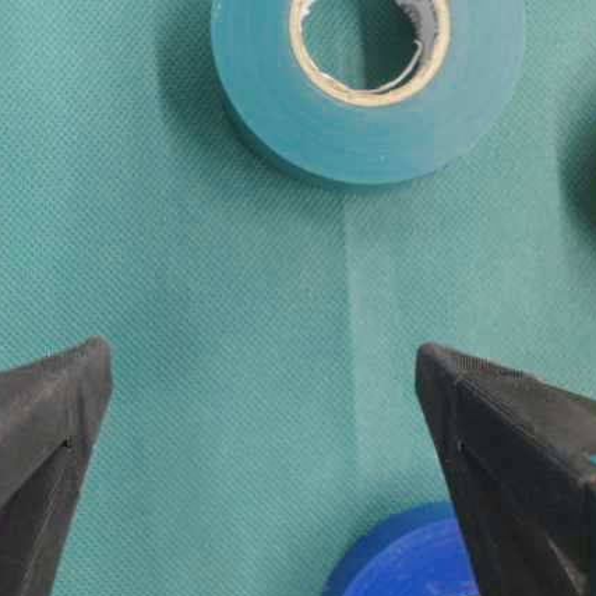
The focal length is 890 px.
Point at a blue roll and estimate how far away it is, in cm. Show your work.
Location: (331, 133)
Edges: (225, 92), (512, 92)
Size in pixels = 512 − 225 = 287 px
Real size ≈ 6.7 cm
Depth = focal length × real size / size in pixels = 890 × 6.7 / 287 = 20.8 cm
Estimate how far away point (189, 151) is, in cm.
21.9
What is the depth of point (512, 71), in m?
0.21
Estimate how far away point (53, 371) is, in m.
0.14
